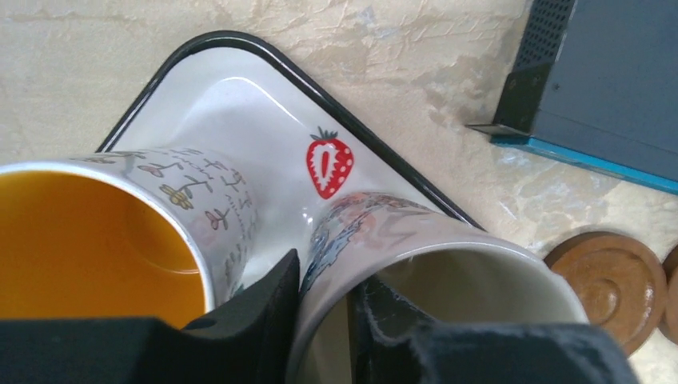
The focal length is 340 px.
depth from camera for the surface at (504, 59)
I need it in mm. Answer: 225 mm
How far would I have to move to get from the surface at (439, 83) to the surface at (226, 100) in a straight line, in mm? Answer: 134 mm
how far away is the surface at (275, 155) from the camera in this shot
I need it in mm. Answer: 215 mm
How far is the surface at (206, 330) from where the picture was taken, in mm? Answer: 66 mm
